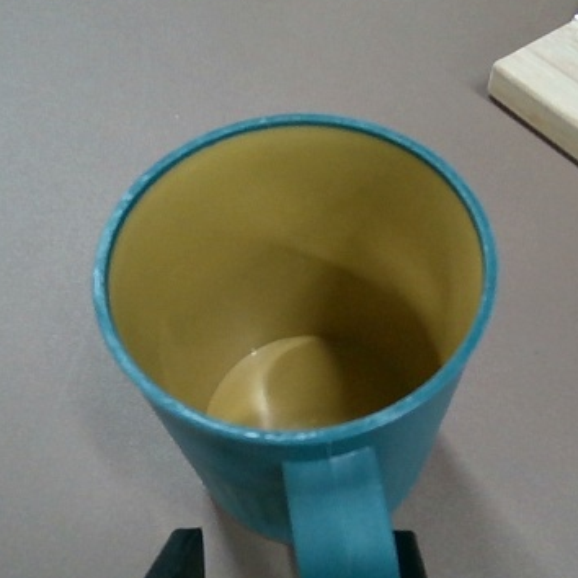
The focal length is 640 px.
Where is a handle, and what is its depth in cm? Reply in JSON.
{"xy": [335, 495], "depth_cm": 11.7}
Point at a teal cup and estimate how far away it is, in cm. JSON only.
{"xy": [296, 271], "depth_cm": 19.5}
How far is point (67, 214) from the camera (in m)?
0.266
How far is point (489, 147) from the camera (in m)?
0.283
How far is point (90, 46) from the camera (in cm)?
32.6
